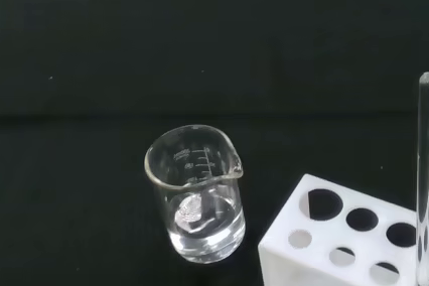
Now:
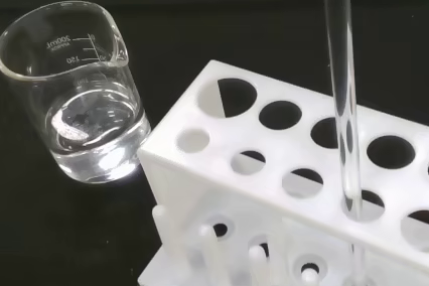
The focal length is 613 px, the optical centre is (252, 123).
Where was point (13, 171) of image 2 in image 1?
[136, 252]
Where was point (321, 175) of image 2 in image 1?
[397, 267]
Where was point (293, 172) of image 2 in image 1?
[377, 265]
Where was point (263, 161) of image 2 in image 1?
[353, 256]
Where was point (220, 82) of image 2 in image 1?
[312, 191]
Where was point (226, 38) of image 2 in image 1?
[295, 143]
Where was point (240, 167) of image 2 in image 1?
[336, 260]
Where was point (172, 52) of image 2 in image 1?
[253, 154]
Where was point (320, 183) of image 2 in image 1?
[397, 274]
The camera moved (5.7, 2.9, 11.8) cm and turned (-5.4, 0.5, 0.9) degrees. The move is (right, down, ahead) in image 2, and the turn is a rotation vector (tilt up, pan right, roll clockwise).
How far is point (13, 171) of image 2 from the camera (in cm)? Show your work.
Match in image 1: (136, 252)
Lens distortion: small
With the camera's turn undone = (136, 252) rotated by (5.4, -0.5, -0.9) degrees = (134, 195)
Disparity in x = 134 - 13 = 121 px
Pixels from centre = 134 - 252 = -118 px
Depth = (focal length * move right - pixels from centre * move ahead) / disparity = (613 * 5.7 - (-118) * 11.8) / 121 = (3494.1 - (-1392.4)) / 121 = 4886.5 / 121 = 40.4 cm
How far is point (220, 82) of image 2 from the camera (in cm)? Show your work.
Match in image 1: (312, 191)
Lens distortion: small
With the camera's turn undone = (312, 191) rotated by (5.4, -0.5, -0.9) degrees = (307, 132)
Disparity in x = 307 - 220 = 87 px
Pixels from centre = 307 - 252 = 55 px
Depth = (focal length * move right - pixels from centre * move ahead) / disparity = (613 * 5.7 - 55 * 11.8) / 87 = (3494.1 - 649) / 87 = 2845.1 / 87 = 32.7 cm
